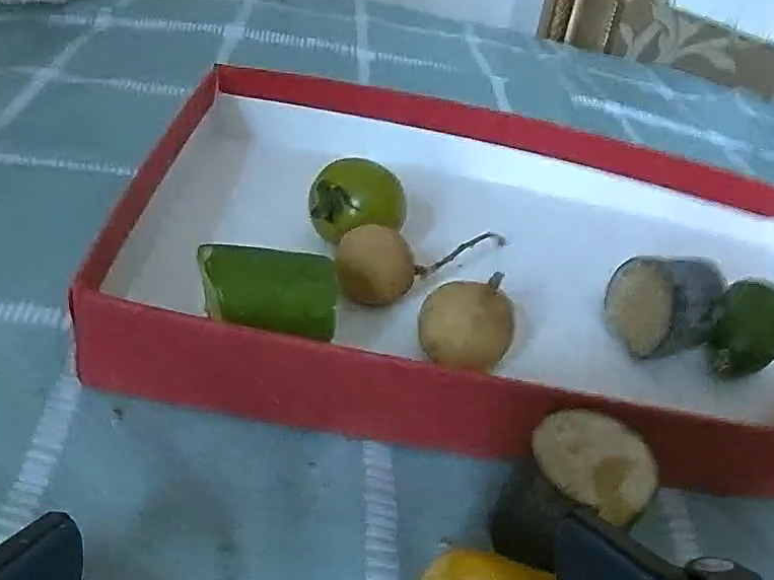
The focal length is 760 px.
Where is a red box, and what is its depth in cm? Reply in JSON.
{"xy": [133, 347], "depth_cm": 19.6}
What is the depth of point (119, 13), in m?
0.488
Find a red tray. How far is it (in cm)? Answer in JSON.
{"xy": [234, 164], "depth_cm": 32.4}
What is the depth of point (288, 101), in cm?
34.0
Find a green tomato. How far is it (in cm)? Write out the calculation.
Pixel: (353, 192)
Opposite edges: (310, 206), (401, 188)
Size in pixels = sqrt((401 - 310)**2 + (206 - 188)**2) = 93 px
True size ~ 3.3 cm
Distance from the camera = focal length * true size / size in pixels = 760 * 3.3 / 93 = 27.0 cm
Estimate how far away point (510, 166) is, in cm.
34.6
